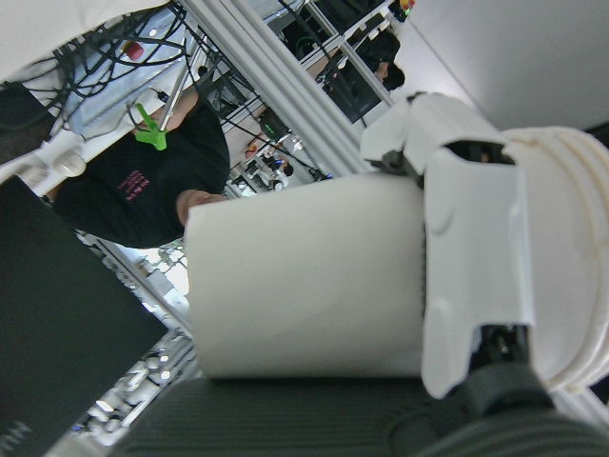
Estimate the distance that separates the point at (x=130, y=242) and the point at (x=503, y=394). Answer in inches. Approximately 54.5 inches.
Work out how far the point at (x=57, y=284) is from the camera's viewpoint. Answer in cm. Its depth is about 60.9 centimetres.
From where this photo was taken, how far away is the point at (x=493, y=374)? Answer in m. Approximately 0.074 metres.
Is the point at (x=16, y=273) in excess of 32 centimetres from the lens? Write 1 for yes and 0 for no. 1
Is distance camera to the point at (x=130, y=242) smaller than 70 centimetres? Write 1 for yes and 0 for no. 0
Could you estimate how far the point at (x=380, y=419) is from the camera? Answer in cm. Estimated at 9.4 centimetres.
